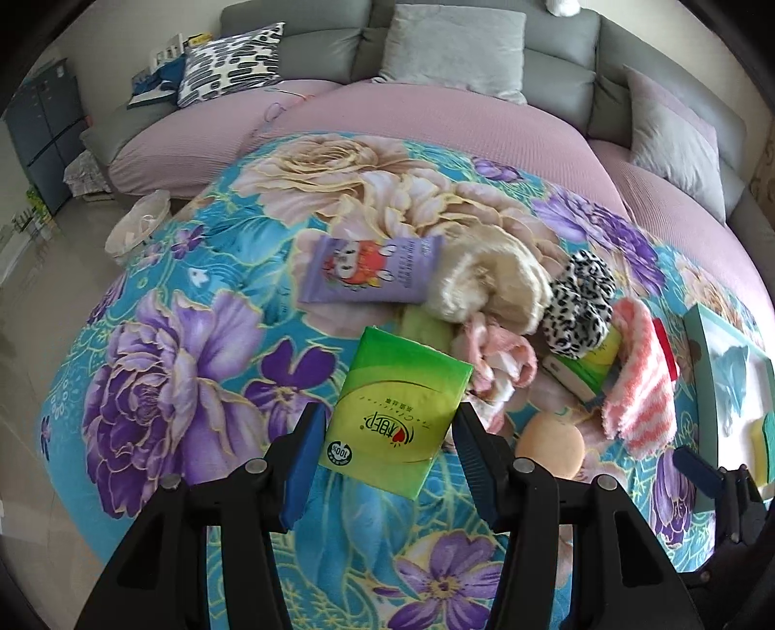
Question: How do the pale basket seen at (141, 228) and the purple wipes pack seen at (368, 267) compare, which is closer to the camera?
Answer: the purple wipes pack

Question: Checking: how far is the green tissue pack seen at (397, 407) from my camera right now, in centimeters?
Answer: approximately 11.4 cm

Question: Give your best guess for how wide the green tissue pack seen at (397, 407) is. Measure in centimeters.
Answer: approximately 4.6 cm

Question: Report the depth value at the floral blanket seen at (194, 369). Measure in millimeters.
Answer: approximately 187 mm

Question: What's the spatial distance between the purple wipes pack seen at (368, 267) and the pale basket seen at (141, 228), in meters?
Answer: approximately 0.836 m

